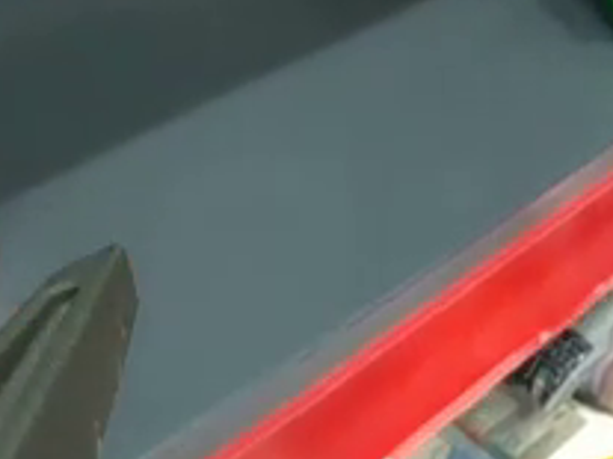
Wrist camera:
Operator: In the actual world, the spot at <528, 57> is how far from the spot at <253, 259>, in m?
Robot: 0.166 metres
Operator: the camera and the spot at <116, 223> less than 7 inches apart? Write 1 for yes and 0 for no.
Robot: 0
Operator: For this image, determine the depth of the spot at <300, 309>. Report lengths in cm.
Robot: 30.8 centimetres
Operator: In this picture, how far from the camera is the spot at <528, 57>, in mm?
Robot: 418 millimetres
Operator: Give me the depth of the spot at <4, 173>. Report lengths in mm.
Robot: 391 millimetres
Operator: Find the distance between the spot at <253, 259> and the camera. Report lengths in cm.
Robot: 33.1 centimetres
